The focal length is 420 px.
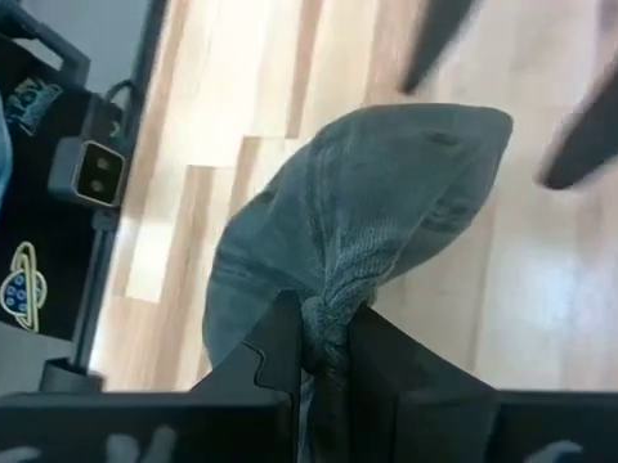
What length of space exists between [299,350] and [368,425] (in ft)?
0.06

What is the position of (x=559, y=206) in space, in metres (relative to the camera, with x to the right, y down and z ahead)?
(0.146, -0.015, 0.256)

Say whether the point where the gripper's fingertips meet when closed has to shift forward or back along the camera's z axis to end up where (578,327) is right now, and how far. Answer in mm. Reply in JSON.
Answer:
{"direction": "forward", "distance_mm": 134}

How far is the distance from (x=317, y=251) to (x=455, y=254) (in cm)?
18.4

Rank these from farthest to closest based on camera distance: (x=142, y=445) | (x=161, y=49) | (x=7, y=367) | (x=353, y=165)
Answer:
(x=7, y=367) → (x=161, y=49) → (x=353, y=165) → (x=142, y=445)

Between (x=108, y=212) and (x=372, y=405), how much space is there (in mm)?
318

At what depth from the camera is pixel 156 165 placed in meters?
0.34

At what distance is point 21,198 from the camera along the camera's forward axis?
0.71 m

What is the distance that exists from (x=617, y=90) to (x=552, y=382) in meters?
0.20

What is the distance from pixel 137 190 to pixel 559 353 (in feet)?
1.03

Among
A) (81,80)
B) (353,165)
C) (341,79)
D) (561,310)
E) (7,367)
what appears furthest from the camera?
(7,367)

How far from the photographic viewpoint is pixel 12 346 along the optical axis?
1351 mm

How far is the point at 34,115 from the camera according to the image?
715mm

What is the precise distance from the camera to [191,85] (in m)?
0.34

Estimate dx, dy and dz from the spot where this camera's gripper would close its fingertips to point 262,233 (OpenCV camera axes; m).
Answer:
(-0.016, -0.019, 0.010)

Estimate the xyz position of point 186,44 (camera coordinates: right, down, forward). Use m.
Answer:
(-0.105, -0.159, 0.349)

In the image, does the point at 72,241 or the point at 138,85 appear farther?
the point at 72,241

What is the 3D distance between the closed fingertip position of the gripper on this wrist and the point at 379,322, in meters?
0.03

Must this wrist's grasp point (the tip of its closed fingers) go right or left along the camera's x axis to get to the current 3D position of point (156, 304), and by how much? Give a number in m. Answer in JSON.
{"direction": "left", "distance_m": 0.120}

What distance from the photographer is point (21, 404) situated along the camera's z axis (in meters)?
0.03

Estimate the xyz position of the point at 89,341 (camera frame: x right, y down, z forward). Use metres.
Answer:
(-0.177, 0.089, 0.323)

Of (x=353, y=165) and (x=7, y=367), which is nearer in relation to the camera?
(x=353, y=165)

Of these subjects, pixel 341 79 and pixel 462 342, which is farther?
pixel 341 79

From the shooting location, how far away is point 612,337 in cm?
23.8

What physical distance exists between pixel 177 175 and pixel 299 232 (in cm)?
24.5

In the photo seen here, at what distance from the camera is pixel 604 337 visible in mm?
239

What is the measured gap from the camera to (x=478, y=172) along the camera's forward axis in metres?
0.11
